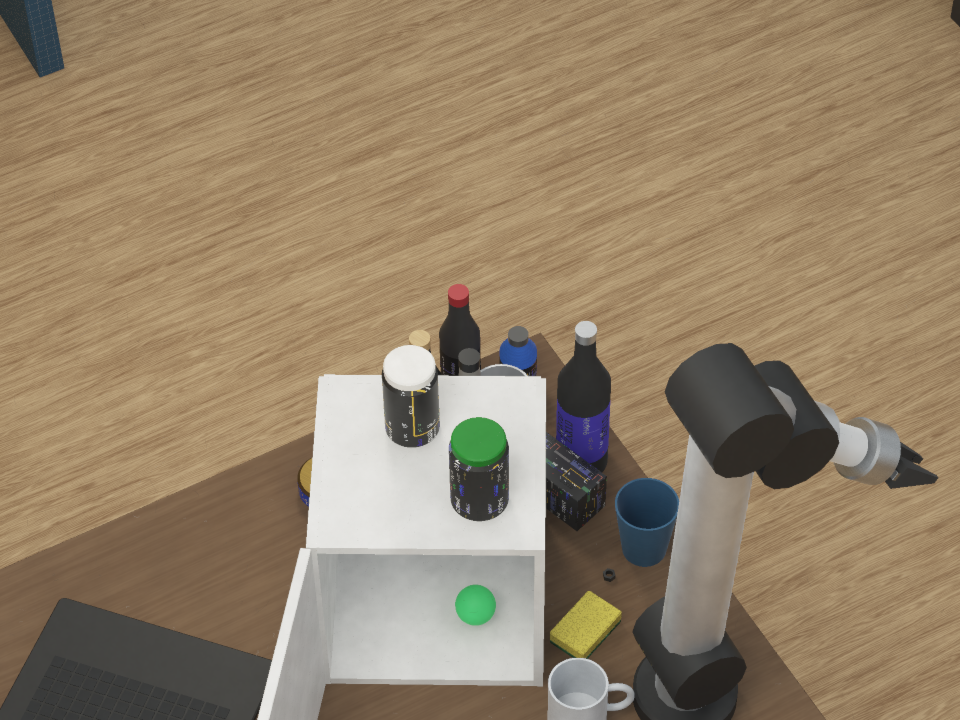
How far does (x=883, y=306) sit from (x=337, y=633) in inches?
66.21

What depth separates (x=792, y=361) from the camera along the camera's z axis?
15.730 feet

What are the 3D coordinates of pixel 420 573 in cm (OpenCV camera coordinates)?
(-8.4, 30.2, 364.3)

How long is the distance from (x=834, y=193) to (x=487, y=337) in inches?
30.31

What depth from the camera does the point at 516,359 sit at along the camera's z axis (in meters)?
3.780

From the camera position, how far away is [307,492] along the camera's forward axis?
3708 millimetres

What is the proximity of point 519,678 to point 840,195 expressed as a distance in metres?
1.820

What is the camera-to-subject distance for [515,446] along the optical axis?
338.7 cm

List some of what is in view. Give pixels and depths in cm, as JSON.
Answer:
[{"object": "jar", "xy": [410, 396], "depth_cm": 329.5}]

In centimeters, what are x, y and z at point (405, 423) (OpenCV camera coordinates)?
(-9.7, 8.2, 334.1)

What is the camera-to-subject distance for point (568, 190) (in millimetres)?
5070

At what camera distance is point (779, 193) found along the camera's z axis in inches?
199.15

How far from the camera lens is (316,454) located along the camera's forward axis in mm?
3382

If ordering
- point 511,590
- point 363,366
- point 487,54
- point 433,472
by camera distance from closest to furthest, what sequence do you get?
point 433,472
point 511,590
point 363,366
point 487,54

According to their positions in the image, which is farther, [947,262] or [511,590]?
[947,262]

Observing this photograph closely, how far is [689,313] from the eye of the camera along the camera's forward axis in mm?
4870

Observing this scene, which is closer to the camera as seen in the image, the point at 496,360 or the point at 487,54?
the point at 496,360

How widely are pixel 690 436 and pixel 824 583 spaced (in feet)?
4.866
